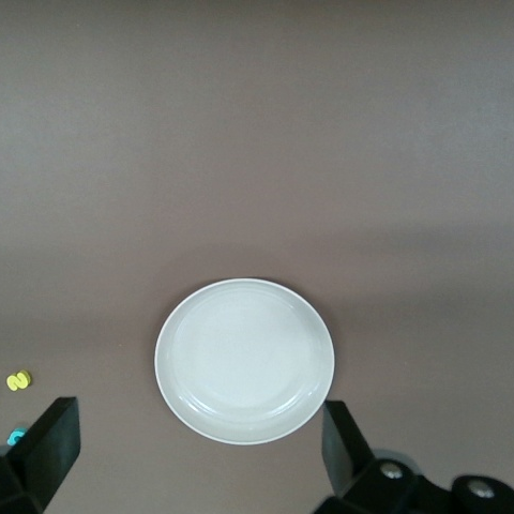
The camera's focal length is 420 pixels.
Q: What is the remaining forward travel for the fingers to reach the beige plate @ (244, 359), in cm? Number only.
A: 30.5
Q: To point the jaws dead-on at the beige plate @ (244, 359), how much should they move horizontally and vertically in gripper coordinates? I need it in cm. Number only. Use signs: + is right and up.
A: +2.9, -9.2
